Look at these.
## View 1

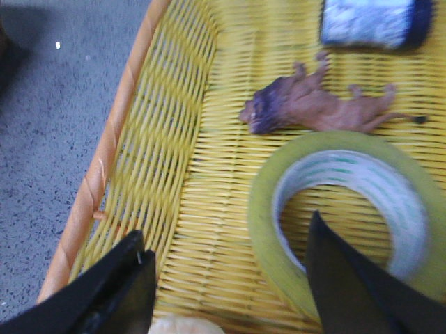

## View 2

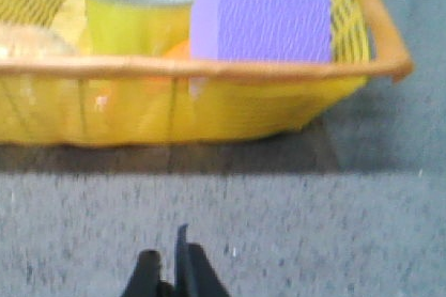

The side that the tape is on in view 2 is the left.
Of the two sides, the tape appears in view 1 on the right.
